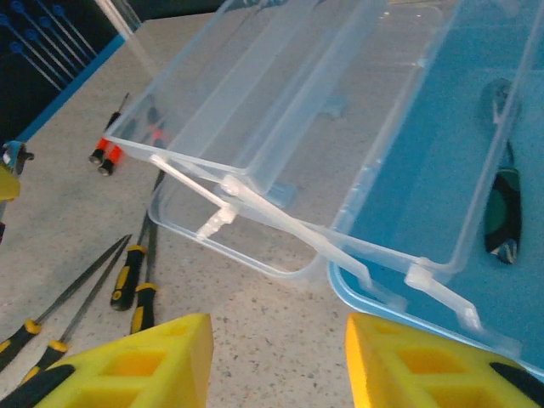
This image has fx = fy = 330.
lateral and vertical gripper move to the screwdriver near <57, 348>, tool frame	18.8 cm to the left and 16.2 cm down
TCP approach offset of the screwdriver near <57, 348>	13.2 cm
